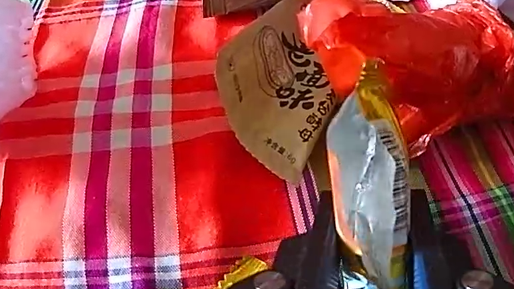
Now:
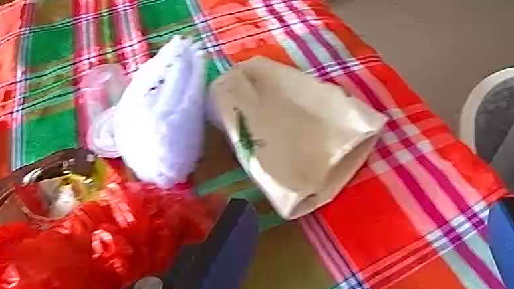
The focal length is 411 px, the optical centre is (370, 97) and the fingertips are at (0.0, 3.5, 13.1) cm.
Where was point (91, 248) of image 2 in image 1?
[480, 43]
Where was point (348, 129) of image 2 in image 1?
out of view
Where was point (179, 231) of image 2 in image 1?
out of view
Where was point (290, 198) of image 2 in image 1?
out of view
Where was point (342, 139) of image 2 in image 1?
out of view
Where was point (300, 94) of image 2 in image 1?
out of view
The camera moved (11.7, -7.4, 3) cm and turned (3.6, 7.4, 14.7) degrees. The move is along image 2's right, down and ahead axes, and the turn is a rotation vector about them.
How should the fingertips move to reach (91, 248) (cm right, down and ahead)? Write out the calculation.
Same point in image 1: (480, 43)
Lens distortion: too large to triangulate
Estimated depth ~ 11.6 cm
Right of the camera ~ -10.1 cm
Down from the camera ~ 5.5 cm
From the fingertips = (right, down, depth) - fingertips = (-10.1, 5.5, 11.6) - (0.0, 3.5, 13.1) = (-10.1, 2.0, -1.5) cm
Is that point where the fingertips would close? no
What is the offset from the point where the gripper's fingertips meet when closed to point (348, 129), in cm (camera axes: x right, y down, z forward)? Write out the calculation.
Same point in image 1: out of view, so can't triangulate
Estimated depth ~ 22.5 cm
Right of the camera = (x - centre x) * depth / focal length = (348 - 370) * 22.5 / 411 = -1.2 cm
Down from the camera = (y - centre y) * depth / focal length = (129 - 97) * 22.5 / 411 = 1.8 cm
From the fingertips = (right, down, depth) - fingertips = (-1.2, 1.8, 22.5) - (0.0, 3.5, 13.1) = (-1.2, -1.7, 9.4) cm
Is that point where the fingertips would close? no
